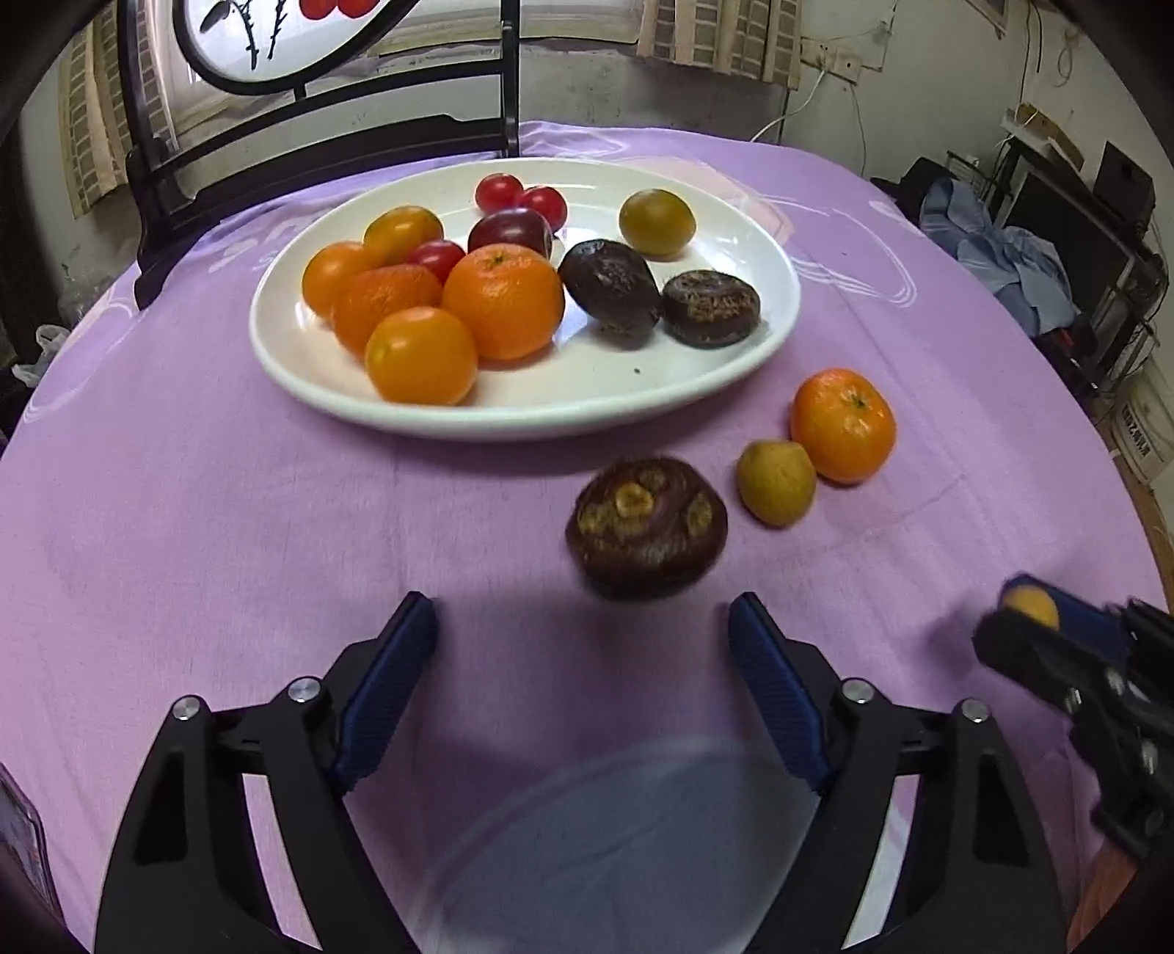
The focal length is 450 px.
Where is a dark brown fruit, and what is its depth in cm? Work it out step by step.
Location: (646, 527)
Endpoints: (581, 571), (710, 485)
Size in the image = √((710 - 581)² + (571 - 485)²) = 155 px
Real size ≈ 4.1 cm
Distance = focal length × real size / size in the image = 450 × 4.1 / 155 = 11.9 cm
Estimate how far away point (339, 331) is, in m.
0.14
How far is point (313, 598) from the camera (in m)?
0.12
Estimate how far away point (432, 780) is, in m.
0.09
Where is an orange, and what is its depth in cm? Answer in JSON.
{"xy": [843, 423], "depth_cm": 13.5}
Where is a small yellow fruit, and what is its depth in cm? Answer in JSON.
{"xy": [776, 483], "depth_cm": 12.5}
